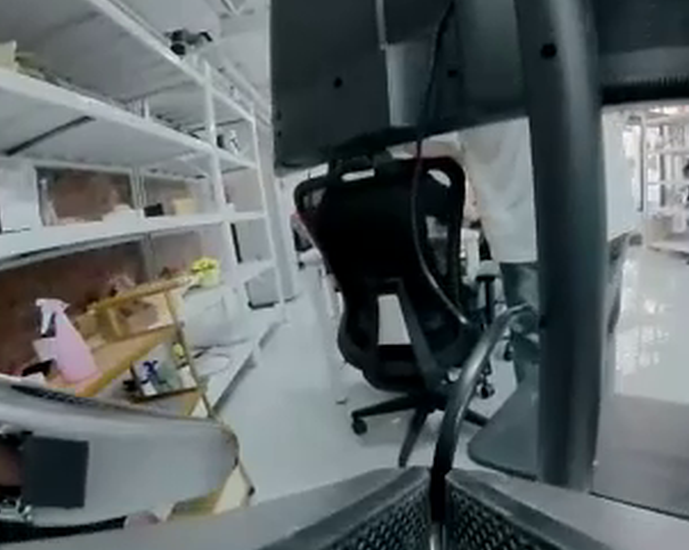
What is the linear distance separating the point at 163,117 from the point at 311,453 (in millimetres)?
2502

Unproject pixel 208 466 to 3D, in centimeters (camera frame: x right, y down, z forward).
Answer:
(-5.5, 7.2, 12.4)

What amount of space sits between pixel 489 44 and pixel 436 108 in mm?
91

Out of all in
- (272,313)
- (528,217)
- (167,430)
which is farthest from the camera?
(272,313)

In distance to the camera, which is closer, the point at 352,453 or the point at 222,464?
the point at 222,464

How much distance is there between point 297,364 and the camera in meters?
2.24

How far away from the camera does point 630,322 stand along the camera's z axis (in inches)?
67.03

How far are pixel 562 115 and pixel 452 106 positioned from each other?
0.18 m

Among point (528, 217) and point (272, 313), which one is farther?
point (272, 313)

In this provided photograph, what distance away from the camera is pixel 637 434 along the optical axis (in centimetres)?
29.3

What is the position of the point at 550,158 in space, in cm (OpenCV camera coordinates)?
(12.5, -7.6, 18.5)

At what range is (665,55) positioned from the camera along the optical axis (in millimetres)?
166

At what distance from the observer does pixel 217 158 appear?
2149 mm

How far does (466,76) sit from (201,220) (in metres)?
1.81

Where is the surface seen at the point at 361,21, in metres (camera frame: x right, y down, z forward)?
(0.006, -0.338, 0.416)

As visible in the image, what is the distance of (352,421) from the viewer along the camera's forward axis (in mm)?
1493

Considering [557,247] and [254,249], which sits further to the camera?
[254,249]

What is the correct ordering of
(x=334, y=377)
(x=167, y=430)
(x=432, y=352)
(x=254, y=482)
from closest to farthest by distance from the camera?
1. (x=167, y=430)
2. (x=432, y=352)
3. (x=254, y=482)
4. (x=334, y=377)

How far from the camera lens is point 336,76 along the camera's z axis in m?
0.43

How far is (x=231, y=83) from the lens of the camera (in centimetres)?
322.1

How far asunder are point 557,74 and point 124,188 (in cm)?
249.9

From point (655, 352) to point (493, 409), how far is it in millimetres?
1015

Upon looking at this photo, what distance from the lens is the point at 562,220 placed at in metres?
0.19
